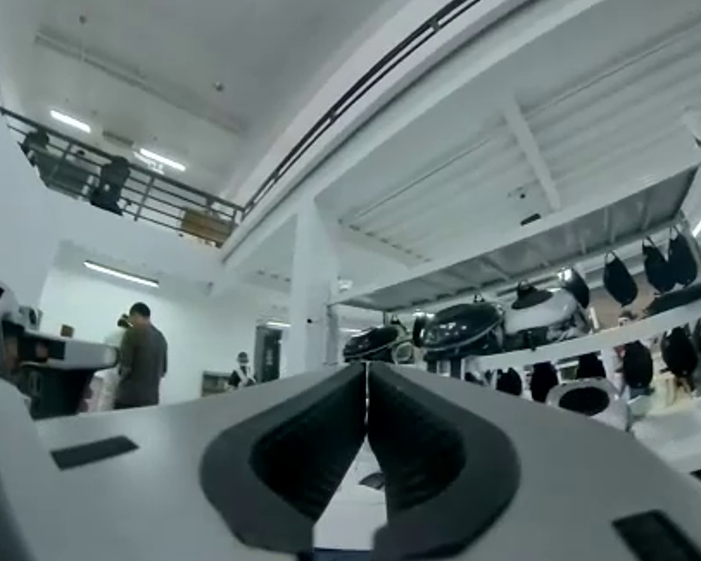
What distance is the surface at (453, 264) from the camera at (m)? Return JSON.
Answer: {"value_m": 1.073}
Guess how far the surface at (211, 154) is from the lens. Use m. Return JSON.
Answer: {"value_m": 5.315}
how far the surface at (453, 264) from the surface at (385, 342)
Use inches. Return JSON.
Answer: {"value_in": 25.5}
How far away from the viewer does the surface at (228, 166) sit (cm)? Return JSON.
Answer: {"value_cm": 569.3}
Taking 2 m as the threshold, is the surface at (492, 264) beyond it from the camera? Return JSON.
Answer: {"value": false}
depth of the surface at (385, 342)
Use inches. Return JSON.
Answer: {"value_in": 59.1}
